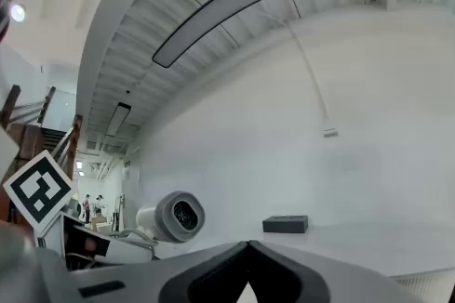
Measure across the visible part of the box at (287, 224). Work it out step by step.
Physical size ≈ 26.0 cm
Opposite edges: (262, 224), (308, 224)
Size in pixels = 308 - 262 = 46 px
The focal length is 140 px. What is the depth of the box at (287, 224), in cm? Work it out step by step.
Distance = focal length × physical size / size in pixels = 140 × 26.0 / 46 = 79.1 cm
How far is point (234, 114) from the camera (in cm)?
118.9
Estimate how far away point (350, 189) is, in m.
0.700
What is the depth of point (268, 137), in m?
1.001
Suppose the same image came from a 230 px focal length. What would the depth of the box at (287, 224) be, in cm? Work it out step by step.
Distance = focal length × physical size / size in pixels = 230 × 26.0 / 46 = 130.0 cm
